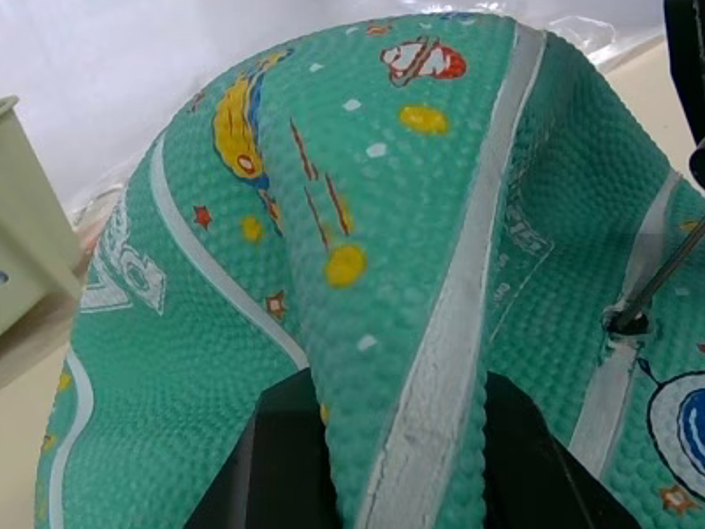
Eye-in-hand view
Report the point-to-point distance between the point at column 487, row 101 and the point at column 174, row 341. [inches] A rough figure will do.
About 3 inches.
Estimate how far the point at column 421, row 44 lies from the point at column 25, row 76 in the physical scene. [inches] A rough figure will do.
About 26 inches.
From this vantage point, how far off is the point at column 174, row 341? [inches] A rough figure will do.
About 5 inches.
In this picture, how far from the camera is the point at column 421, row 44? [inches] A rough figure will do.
About 4 inches.
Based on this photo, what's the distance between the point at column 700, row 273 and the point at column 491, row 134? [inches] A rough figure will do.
About 2 inches.
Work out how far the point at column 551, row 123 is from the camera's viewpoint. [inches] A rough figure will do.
About 5 inches.
